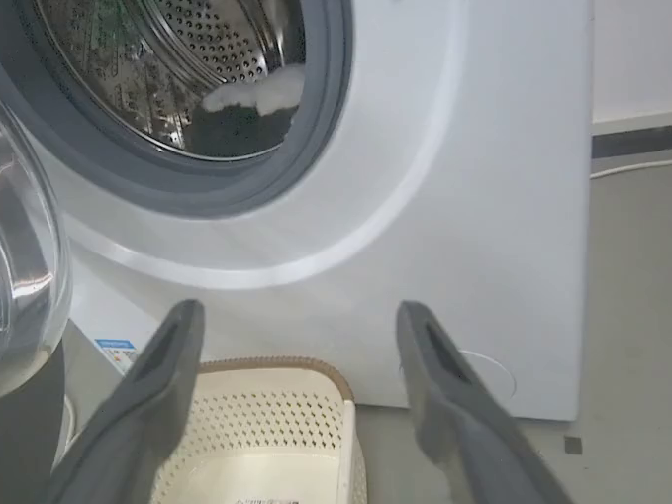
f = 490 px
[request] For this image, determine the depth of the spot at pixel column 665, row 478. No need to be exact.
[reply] 48 cm
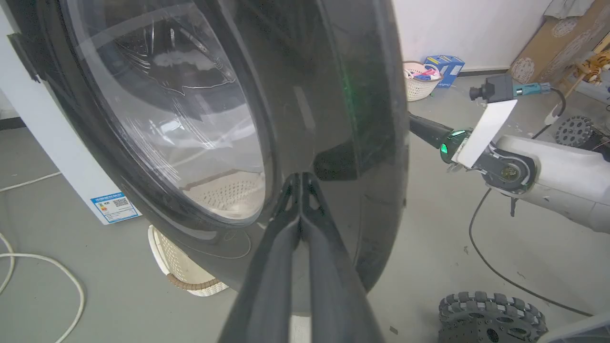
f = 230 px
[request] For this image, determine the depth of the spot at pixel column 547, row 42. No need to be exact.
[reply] 223 cm
